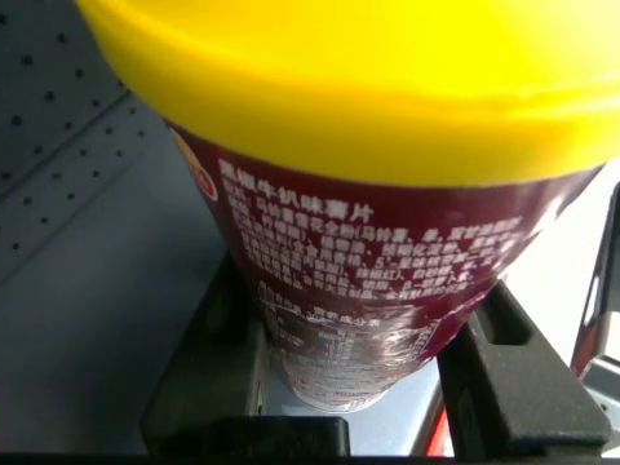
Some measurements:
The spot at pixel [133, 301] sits 284mm from the camera.
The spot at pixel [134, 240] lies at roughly 299mm from the camera.
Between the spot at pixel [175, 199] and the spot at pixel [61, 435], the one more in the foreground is the spot at pixel [61, 435].
